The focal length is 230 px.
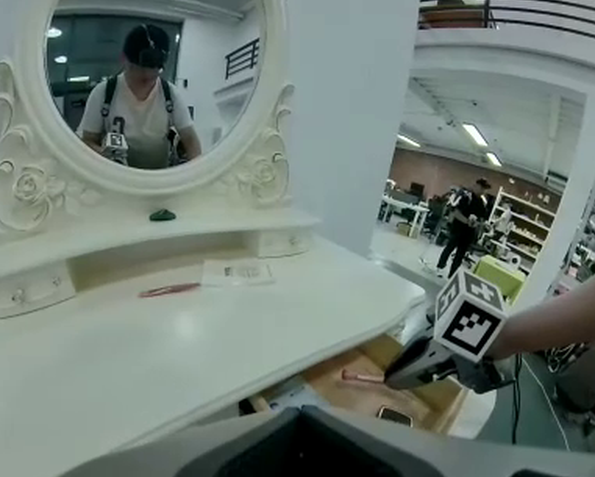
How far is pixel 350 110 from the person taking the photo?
2.480ft

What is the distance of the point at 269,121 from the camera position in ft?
1.888

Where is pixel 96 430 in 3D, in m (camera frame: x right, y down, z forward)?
(-0.199, 0.173, 0.136)

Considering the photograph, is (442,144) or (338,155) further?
(442,144)

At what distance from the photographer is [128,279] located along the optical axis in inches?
15.46

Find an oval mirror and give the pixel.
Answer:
(152,38)

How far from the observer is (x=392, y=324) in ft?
1.309

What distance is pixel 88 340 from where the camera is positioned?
0.785 feet

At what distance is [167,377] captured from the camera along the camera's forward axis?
0.217 meters

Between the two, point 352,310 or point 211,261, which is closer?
point 352,310

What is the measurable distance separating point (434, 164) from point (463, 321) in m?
6.046

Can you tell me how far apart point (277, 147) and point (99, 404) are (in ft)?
2.042

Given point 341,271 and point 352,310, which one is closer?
point 352,310

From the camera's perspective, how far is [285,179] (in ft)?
2.144

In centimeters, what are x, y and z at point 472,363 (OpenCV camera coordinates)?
(21.1, 13.8, 21.6)

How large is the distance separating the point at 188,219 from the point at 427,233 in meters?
5.729

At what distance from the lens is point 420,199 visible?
16.827 ft

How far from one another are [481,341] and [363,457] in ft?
0.813
